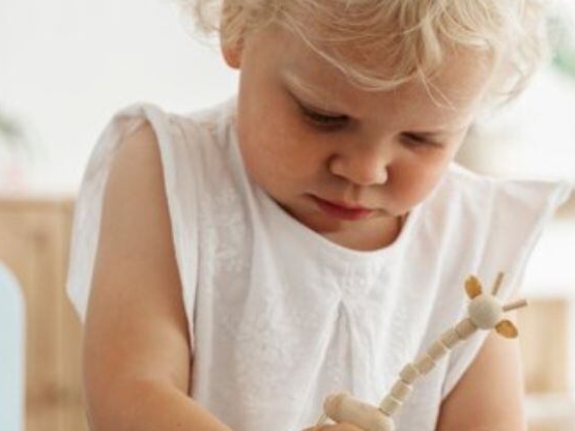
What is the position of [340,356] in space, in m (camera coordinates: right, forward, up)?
(0.04, 1.16, -0.10)

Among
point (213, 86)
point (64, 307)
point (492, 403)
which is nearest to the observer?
point (492, 403)

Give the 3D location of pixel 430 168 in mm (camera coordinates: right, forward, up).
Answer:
(88, 984, 29)

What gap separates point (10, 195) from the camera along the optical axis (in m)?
3.31

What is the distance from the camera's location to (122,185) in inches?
42.6

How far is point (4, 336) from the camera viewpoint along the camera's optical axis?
112cm

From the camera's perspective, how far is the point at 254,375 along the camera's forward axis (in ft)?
3.69

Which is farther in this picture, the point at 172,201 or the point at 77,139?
the point at 77,139

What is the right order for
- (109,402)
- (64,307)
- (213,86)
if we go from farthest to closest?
(213,86) > (64,307) > (109,402)

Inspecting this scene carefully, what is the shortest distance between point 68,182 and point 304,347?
272cm

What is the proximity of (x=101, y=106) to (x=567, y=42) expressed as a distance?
48.0 inches

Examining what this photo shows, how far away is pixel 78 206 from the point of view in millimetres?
1145

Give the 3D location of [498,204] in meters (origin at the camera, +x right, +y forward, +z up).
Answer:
(0.16, 1.21, 0.01)

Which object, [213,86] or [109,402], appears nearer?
[109,402]

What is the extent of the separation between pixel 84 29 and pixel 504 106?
2.77m

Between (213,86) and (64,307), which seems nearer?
(64,307)

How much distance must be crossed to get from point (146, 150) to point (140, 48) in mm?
2809

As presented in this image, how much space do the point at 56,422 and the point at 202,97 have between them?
3.15ft

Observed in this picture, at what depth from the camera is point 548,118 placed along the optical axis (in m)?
4.48

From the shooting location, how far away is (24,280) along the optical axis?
3302mm

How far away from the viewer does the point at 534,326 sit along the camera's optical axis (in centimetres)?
391

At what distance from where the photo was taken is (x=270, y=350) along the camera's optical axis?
113 cm

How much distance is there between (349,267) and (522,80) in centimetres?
18
